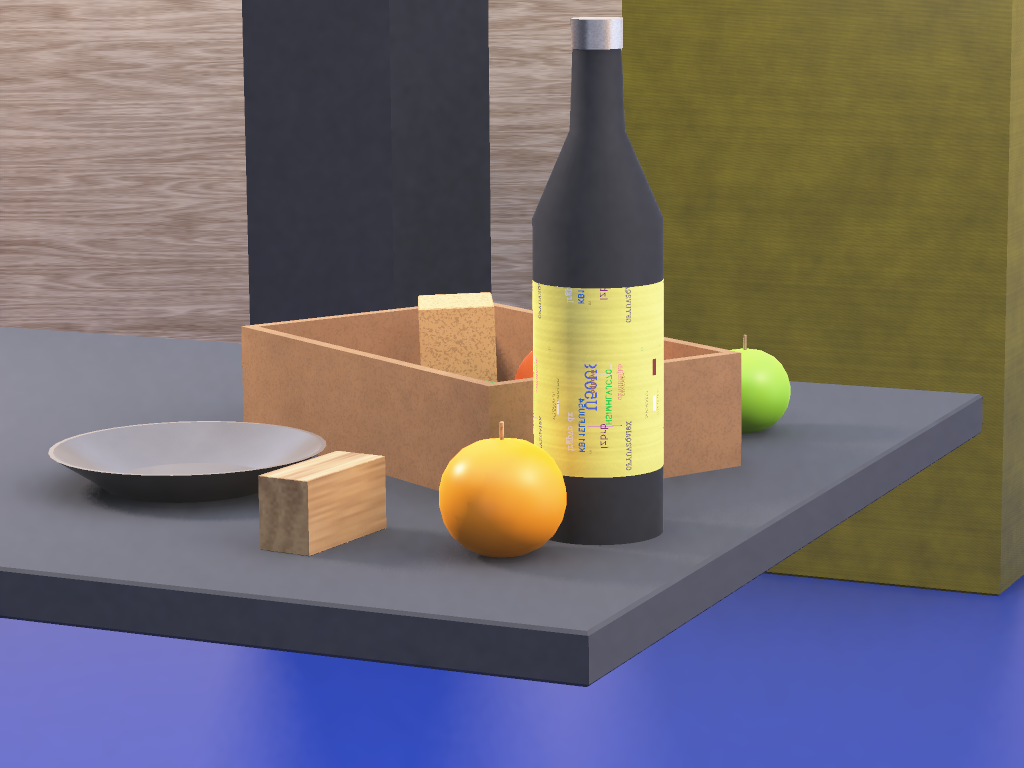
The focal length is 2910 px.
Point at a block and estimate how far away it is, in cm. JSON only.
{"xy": [322, 503], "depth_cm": 166.9}
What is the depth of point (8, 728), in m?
3.51
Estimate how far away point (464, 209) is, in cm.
439.6
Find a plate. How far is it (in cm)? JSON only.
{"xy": [185, 457], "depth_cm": 191.1}
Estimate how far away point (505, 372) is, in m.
2.10
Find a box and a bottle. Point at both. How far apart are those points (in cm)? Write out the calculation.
Box: at (458, 334), depth ~ 190.2 cm
Bottle: at (600, 310), depth ~ 165.9 cm
Offset across the image ~ 8.6 cm
Depth offset = 190.2 - 165.9 = 24.3 cm
Total distance = sqrt(offset across the image**2 + depth offset**2) = sqrt(8.6**2 + 24.3**2) = 25.8 cm
